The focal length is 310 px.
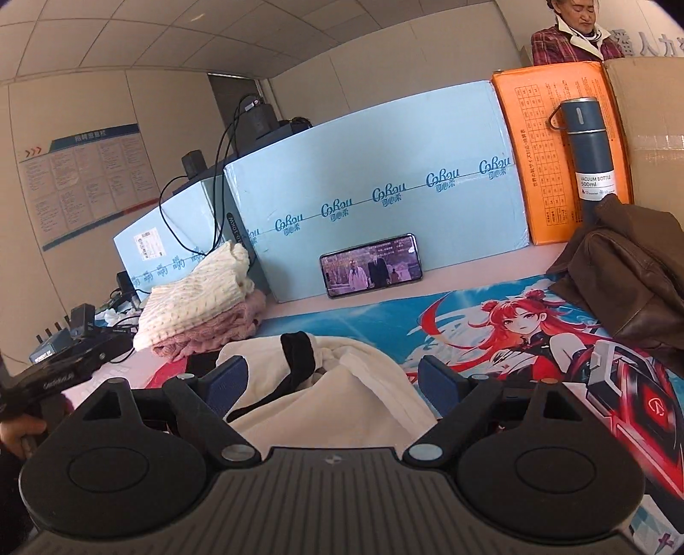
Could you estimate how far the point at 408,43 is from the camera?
3099mm

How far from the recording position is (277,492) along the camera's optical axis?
46mm

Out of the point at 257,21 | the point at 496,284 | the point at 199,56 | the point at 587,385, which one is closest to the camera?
the point at 587,385

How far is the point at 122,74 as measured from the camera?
198.3 centimetres

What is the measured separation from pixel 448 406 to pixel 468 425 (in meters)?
0.04

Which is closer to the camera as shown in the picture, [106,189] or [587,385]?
[587,385]

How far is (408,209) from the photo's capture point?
0.49 meters

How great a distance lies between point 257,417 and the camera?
9.19 inches

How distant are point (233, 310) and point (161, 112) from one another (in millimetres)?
2976

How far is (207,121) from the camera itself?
2.97 m

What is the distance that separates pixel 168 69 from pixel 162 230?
10.020 feet

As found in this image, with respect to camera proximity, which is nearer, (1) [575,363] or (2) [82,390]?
(1) [575,363]

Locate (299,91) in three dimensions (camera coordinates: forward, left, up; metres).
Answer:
(3.896, 0.441, 2.717)

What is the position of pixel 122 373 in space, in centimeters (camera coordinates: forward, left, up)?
(53.5, 42.8, -18.4)

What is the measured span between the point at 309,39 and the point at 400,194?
12.443 ft

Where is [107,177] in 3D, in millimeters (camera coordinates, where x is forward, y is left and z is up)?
(1970, 1776, 846)

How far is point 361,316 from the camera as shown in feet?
1.47

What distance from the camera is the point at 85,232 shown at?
5.923 feet

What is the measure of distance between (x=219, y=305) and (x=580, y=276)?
0.49m

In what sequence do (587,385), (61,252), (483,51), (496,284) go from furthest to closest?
(483,51), (61,252), (496,284), (587,385)

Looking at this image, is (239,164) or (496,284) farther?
(239,164)

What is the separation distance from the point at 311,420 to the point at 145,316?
1.406 feet

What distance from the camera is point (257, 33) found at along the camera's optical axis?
8.125 feet
